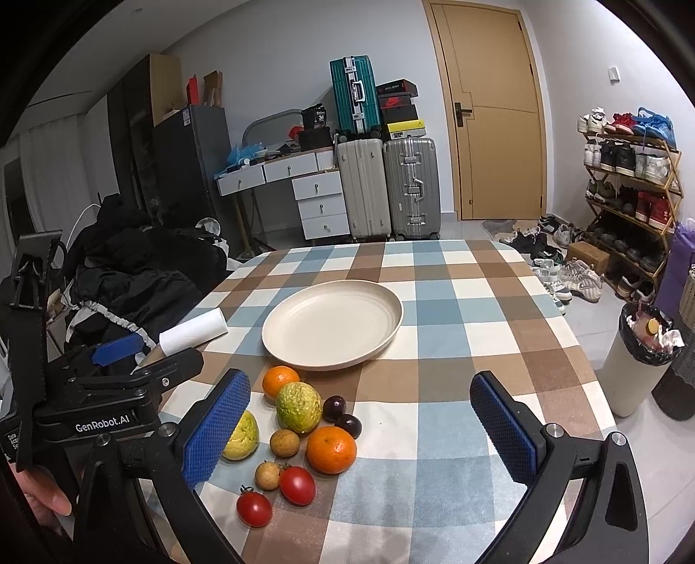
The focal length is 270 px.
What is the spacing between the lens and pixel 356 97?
54.46 inches

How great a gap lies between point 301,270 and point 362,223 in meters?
1.35

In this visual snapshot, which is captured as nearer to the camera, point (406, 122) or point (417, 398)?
point (417, 398)

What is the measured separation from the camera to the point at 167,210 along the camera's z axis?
1876mm

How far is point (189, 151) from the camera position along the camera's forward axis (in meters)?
1.55

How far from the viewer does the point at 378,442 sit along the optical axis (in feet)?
0.72

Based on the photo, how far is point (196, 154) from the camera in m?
1.56

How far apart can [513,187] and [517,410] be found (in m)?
2.54

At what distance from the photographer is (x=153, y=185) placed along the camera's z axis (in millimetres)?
1796

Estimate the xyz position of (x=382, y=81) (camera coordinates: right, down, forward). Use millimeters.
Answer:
(183, -1778, 1616)

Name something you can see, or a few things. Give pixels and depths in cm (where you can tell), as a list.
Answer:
- bamboo shoe rack (630, 182)
- lined waste bin (639, 360)
- plate (278, 343): 35.5 cm

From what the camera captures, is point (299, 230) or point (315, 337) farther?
point (299, 230)

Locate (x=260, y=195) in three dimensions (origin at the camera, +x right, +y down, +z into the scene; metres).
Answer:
(-0.891, -0.937, 2.144)

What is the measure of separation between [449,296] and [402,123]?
1.65 metres

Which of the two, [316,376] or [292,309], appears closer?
[316,376]

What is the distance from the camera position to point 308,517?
0.529 ft

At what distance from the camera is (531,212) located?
80.93 inches

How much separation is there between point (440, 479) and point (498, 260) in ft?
1.47
